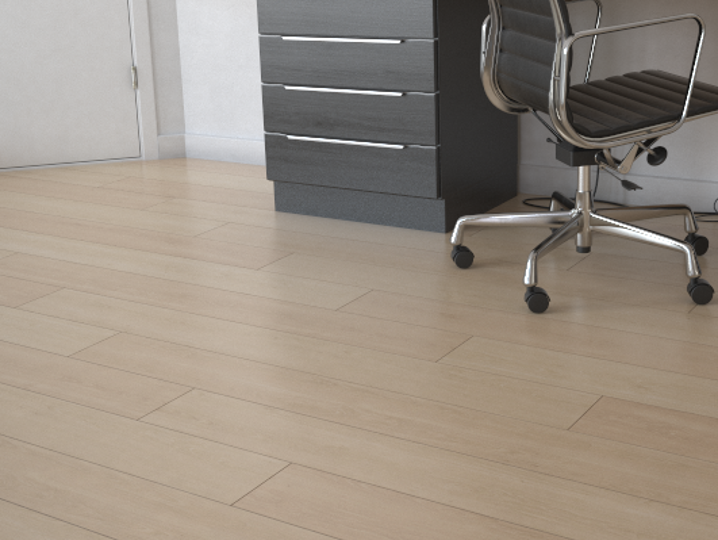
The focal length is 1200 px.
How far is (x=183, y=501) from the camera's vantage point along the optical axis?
2.05m

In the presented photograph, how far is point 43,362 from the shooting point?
2681mm

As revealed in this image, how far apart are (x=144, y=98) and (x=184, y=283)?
1655 mm

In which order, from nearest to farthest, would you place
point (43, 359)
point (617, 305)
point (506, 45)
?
1. point (43, 359)
2. point (617, 305)
3. point (506, 45)

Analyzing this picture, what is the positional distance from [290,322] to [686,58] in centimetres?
155

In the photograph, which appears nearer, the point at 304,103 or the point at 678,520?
the point at 678,520

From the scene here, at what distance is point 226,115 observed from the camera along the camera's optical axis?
4589mm

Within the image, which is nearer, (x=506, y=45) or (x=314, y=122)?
(x=506, y=45)

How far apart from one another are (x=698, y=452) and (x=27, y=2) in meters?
3.22

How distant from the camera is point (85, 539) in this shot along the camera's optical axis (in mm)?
1939

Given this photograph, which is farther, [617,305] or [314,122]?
[314,122]

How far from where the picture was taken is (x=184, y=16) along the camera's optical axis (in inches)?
180

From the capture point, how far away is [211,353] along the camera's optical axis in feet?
8.85

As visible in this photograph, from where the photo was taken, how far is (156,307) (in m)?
3.01

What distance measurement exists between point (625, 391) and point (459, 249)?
0.88m

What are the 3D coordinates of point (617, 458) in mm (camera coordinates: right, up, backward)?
(454, -330, -2160)

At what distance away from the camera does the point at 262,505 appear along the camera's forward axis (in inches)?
79.9

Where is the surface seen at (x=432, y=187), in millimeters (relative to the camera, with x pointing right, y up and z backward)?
(211, 240, -3491)

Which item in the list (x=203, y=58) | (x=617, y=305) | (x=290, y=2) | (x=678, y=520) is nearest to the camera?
(x=678, y=520)

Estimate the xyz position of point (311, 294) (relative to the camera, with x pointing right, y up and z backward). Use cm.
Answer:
(-12, -6, -307)

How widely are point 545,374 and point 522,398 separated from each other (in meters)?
0.14

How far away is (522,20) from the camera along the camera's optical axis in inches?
117

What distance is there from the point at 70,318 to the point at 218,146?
1794 mm
